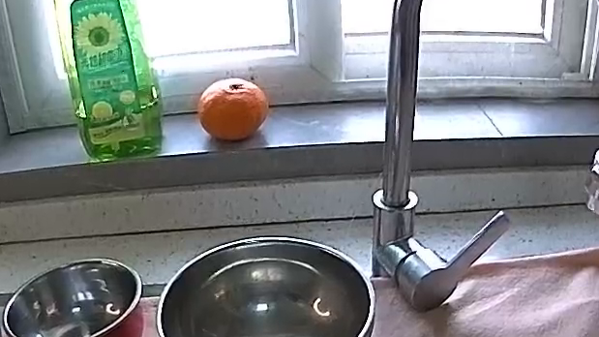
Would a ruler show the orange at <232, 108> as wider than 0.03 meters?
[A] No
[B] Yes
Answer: B
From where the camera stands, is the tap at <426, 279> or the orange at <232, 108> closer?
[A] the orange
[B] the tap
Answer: B
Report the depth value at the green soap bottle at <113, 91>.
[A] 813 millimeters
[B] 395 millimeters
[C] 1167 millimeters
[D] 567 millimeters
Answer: D
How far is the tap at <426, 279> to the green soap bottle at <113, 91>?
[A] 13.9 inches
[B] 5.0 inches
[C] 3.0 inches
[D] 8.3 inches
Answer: A
